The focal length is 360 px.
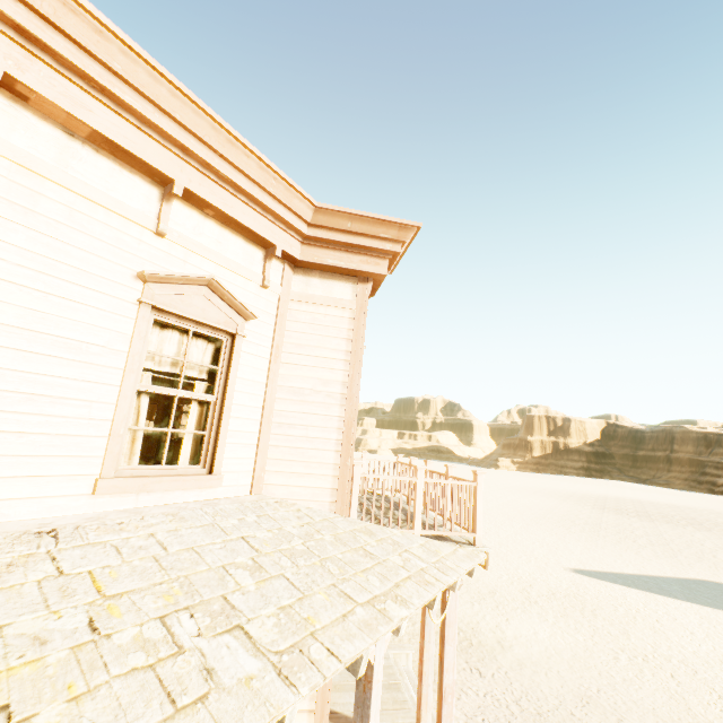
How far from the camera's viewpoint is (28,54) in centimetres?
280

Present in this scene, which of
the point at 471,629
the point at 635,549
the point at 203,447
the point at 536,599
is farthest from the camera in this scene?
the point at 635,549

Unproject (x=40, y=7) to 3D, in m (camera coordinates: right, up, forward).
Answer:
(-2.39, 2.64, 2.69)

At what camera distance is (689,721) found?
23.2 ft

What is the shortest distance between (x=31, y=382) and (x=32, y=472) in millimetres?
718

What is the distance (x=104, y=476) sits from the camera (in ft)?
10.7

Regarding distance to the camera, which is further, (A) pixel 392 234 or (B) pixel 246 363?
(A) pixel 392 234

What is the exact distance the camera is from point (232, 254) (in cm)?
451

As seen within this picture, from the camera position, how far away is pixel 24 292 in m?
2.88

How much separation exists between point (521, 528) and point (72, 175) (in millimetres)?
27490

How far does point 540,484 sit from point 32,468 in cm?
7026

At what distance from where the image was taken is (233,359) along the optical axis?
4.42m

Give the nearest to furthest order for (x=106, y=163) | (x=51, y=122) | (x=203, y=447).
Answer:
(x=51, y=122) → (x=106, y=163) → (x=203, y=447)

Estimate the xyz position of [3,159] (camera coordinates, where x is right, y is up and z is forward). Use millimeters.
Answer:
(-2786, 1571, 2816)

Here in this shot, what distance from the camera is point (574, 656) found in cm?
897

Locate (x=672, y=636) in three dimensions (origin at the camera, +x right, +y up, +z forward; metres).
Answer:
(9.07, -8.01, 10.53)

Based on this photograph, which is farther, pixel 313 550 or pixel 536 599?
pixel 536 599

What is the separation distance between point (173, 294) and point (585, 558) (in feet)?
71.9

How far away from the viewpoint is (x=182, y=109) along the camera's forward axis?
354 centimetres

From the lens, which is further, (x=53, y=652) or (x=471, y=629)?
(x=471, y=629)

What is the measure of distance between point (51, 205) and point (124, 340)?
48.9 inches

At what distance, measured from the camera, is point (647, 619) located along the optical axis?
11.5 metres

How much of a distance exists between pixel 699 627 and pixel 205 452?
631 inches
